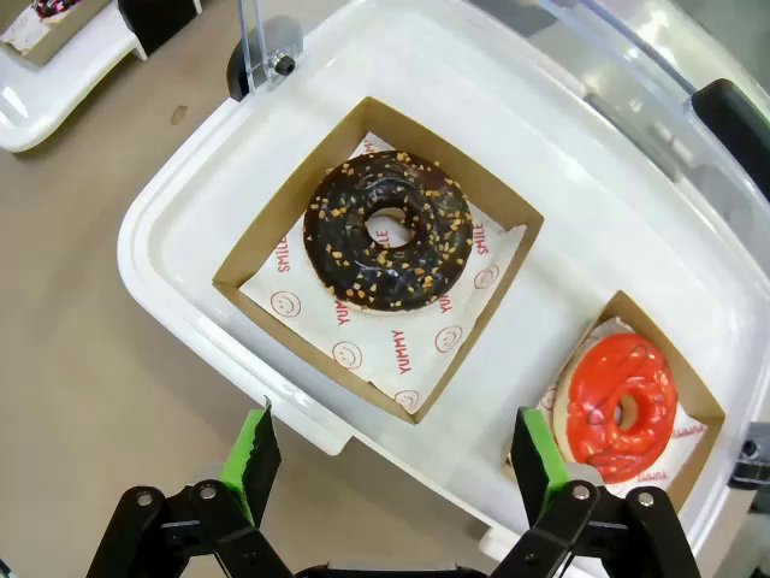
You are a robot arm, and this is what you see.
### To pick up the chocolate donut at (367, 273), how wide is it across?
Around 8.9cm

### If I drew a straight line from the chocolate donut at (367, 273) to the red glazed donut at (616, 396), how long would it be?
Around 16.0cm

